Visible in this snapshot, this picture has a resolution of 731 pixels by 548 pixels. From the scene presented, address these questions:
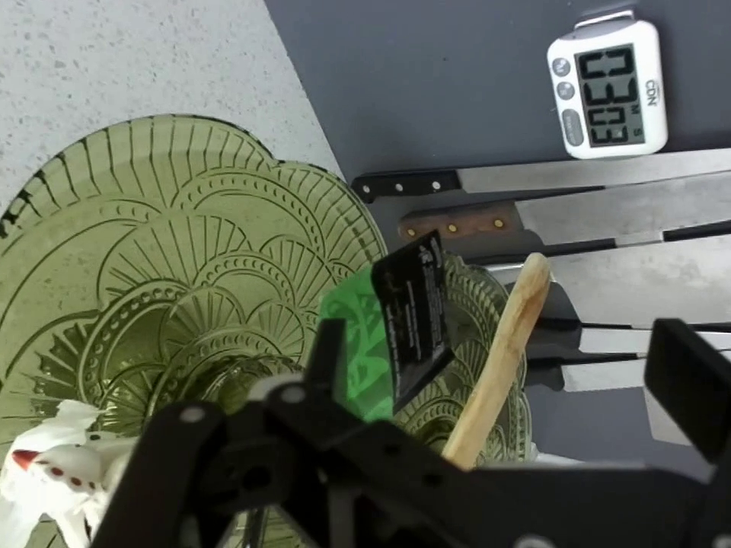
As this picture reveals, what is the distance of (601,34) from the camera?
0.31 meters

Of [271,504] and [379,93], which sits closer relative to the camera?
[271,504]

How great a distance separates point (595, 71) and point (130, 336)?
11.53 inches

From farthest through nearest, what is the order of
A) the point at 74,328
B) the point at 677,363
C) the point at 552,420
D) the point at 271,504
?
the point at 552,420
the point at 74,328
the point at 677,363
the point at 271,504

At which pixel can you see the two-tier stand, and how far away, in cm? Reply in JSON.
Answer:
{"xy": [148, 229], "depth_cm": 26.4}

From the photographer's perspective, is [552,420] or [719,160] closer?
[719,160]

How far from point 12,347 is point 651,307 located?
412 millimetres

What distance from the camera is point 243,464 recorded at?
0.371 ft

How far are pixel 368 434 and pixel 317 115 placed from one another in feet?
1.44

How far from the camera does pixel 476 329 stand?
10.55 inches

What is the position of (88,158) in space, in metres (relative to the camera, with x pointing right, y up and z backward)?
(-0.114, 0.048, -0.237)

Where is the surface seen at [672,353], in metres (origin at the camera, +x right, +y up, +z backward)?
(0.080, -0.021, -0.142)

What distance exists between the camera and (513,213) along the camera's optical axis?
1.431 ft

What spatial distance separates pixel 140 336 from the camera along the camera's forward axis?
0.26 meters

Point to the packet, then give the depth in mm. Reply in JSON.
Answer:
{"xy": [400, 328], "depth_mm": 205}

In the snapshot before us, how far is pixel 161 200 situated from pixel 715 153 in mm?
317

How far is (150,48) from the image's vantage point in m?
0.38

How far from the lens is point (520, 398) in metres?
0.31

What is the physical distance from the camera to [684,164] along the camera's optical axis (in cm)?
34.3
